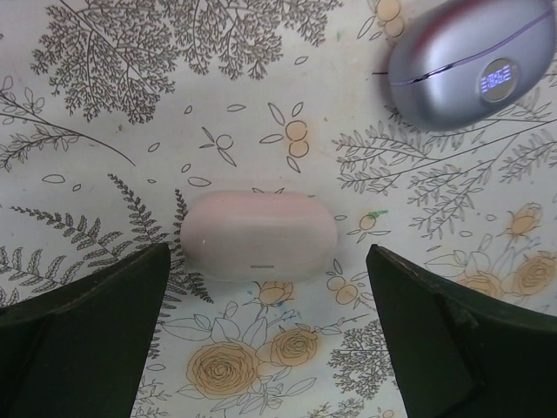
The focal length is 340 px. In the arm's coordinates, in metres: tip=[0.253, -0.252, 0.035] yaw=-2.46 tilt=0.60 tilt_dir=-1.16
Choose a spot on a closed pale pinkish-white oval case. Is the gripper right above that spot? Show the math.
Closed pale pinkish-white oval case: pixel (259, 233)
Where the gripper would land: (268, 253)
Offset right in the picture ≈ -0.005 m
Offset up in the picture ≈ 0.012 m
Picture right, in the arm's axes = (cos(yaw), sin(yaw)) = (cos(-2.46), sin(-2.46)) = (-0.777, -0.630)
Picture up, in the arm's axes = (-sin(yaw), cos(yaw)) = (0.630, -0.777)
Move = offset right * picture right + offset up * picture up = -0.005 * (-0.777, -0.630) + 0.012 * (0.630, -0.777) = (0.011, -0.006) m
Goal = tip + move = (0.253, -0.252) + (0.011, -0.006) = (0.264, -0.258) m
Length of the move = sqrt(0.011^2 + (-0.006)^2) = 0.013 m
Lined up (within 0.02 m)? 0.013 < 0.02, so yes
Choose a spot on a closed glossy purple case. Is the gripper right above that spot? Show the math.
Closed glossy purple case: pixel (470, 61)
Where the gripper would land: (268, 253)
Offset right in the picture ≈ 0.071 m
Offset up in the picture ≈ 0.078 m
Picture right, in the arm's axes = (cos(yaw), sin(yaw)) = (cos(-2.46), sin(-2.46)) = (-0.777, -0.630)
Picture up, in the arm's axes = (-sin(yaw), cos(yaw)) = (0.630, -0.777)
Move = offset right * picture right + offset up * picture up = 0.071 * (-0.777, -0.630) + 0.078 * (0.630, -0.777) = (-0.006, -0.105) m
Goal = tip + move = (0.253, -0.252) + (-0.006, -0.105) = (0.247, -0.357) m
Length of the move = sqrt((-0.006)^2 + (-0.105)^2) = 0.105 m
Lined up (within 0.02 m)? 0.105 >= 0.02, so no
